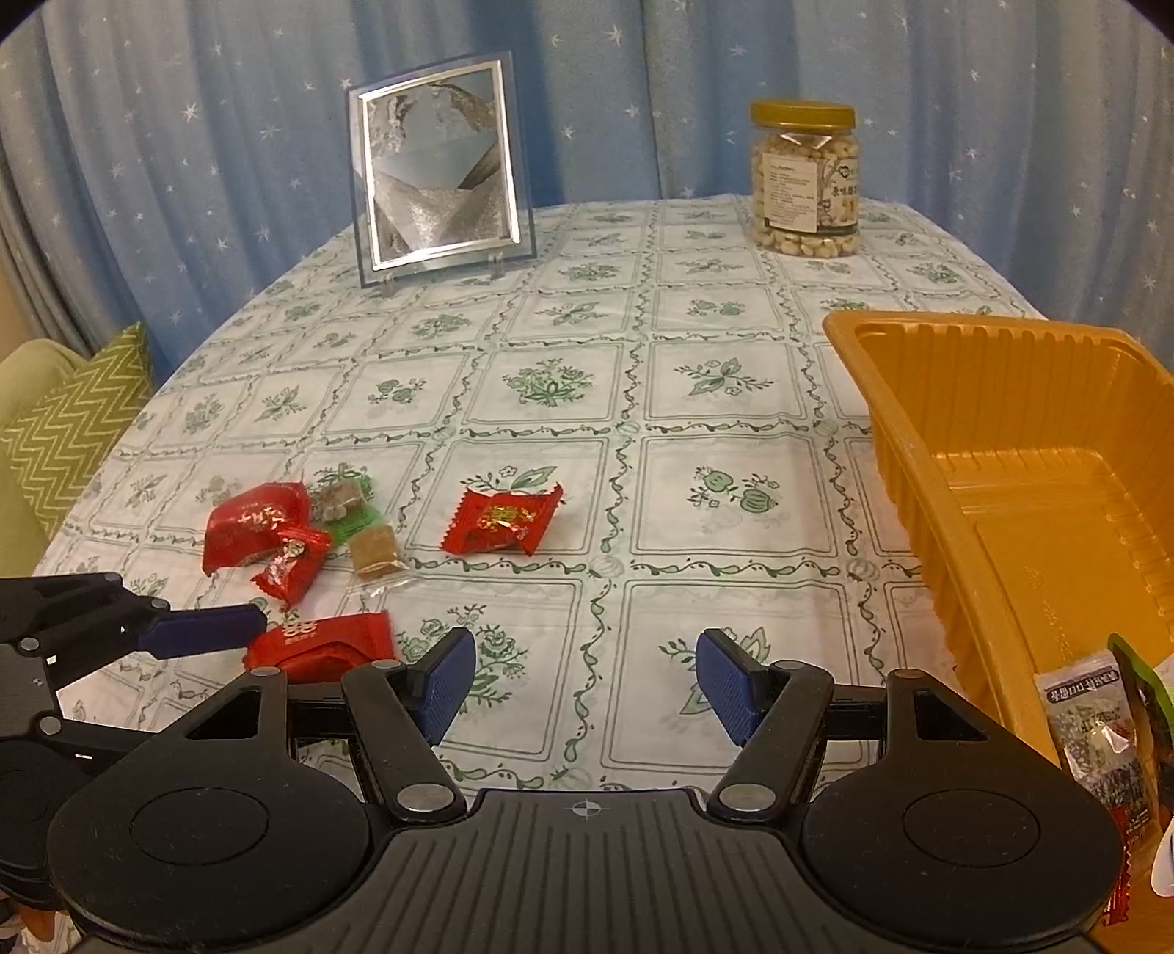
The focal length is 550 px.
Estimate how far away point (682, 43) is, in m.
0.482
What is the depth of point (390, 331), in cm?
40.1
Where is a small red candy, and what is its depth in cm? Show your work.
Pixel: (495, 521)
Edges: (502, 492), (502, 548)
Size in the image = 548 - 492 = 56 px
Real size: about 2.4 cm
Distance from the camera = focal length * real size / size in the image = 550 * 2.4 / 56 = 23.6 cm
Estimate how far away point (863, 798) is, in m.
0.052
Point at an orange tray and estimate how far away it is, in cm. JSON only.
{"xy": [1025, 442], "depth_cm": 21.6}
